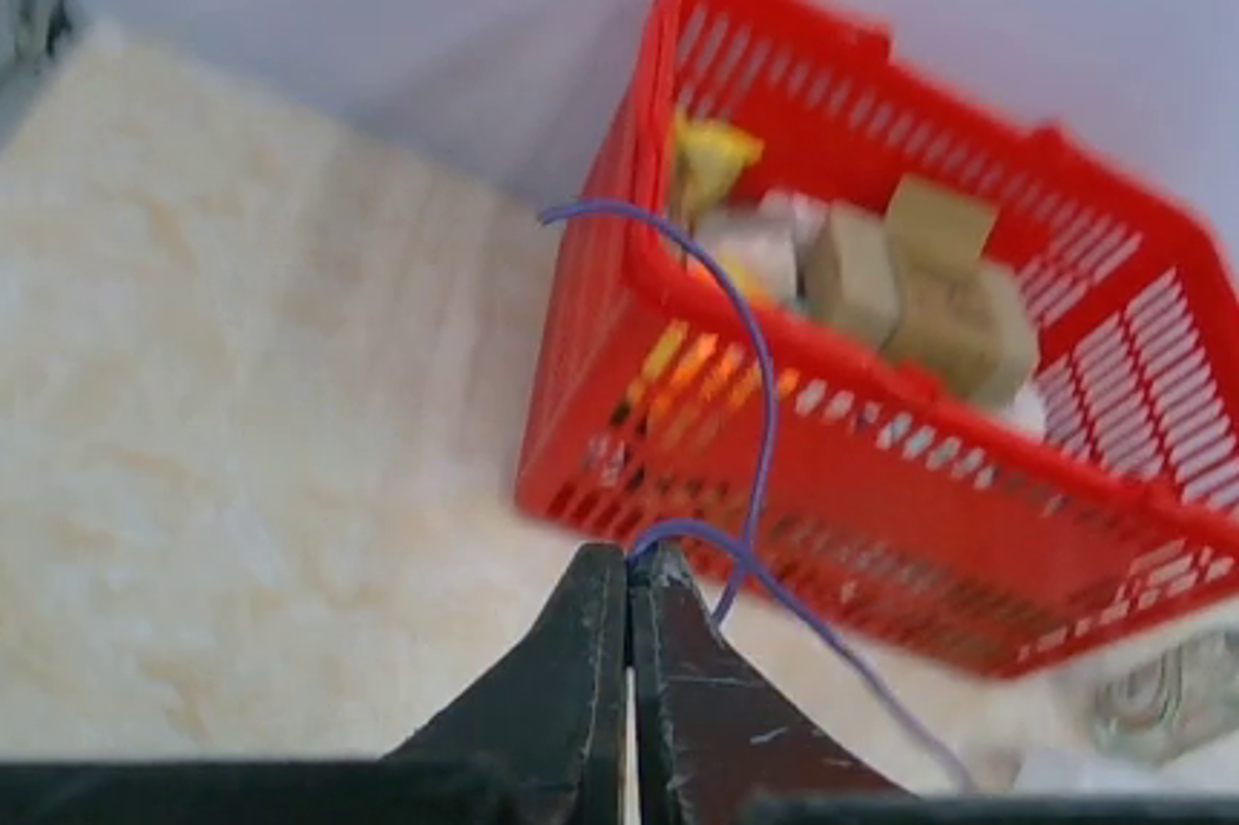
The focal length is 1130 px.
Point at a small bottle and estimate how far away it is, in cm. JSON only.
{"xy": [1208, 685], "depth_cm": 72.4}
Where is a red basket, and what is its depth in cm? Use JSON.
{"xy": [998, 553], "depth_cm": 63.9}
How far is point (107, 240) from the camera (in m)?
0.655
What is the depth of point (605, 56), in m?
0.769
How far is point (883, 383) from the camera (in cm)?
51.3
